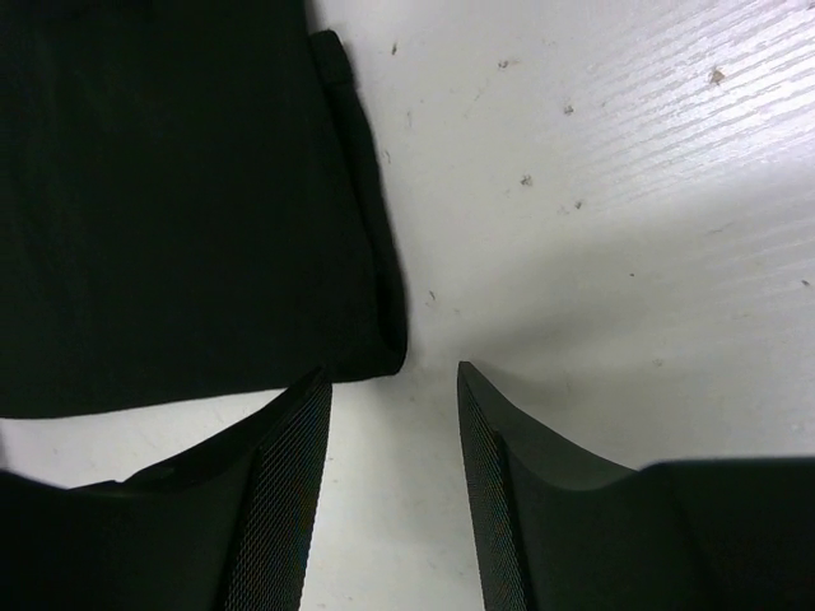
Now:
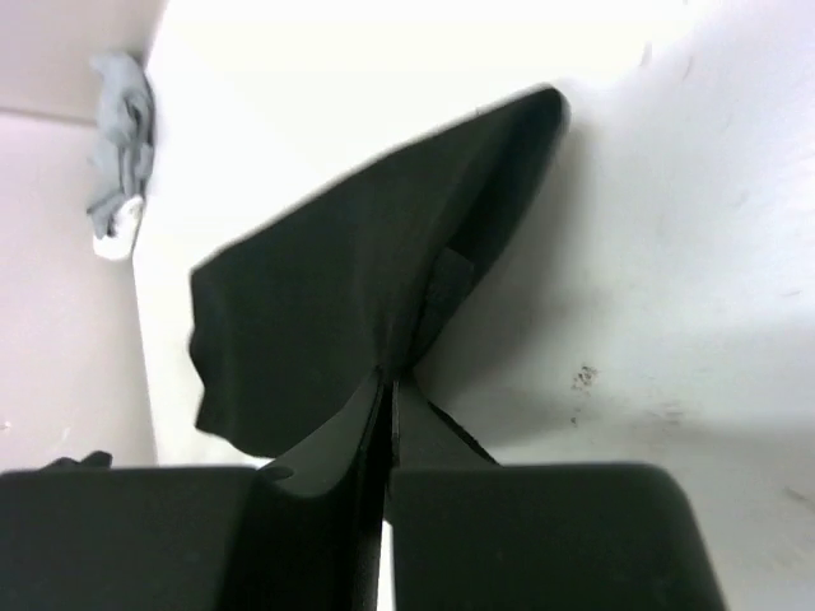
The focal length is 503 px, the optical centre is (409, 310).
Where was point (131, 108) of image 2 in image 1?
out of view
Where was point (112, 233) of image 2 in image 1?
out of view
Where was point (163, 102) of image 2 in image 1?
out of view
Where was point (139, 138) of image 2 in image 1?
out of view
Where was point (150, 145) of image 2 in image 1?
out of view
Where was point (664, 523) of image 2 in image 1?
on the gripper
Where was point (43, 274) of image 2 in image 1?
out of view
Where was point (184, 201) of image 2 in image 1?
out of view
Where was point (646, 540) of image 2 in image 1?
on the gripper
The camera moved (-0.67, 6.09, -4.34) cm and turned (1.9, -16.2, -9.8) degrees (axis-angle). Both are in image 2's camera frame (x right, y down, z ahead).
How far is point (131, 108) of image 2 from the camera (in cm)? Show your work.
Same point in image 1: out of view, so can't triangulate
Depth by eye ≈ 57.5 cm
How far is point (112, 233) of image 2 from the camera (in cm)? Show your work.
Same point in image 1: out of view, so can't triangulate
Depth by eye ≈ 69.1 cm
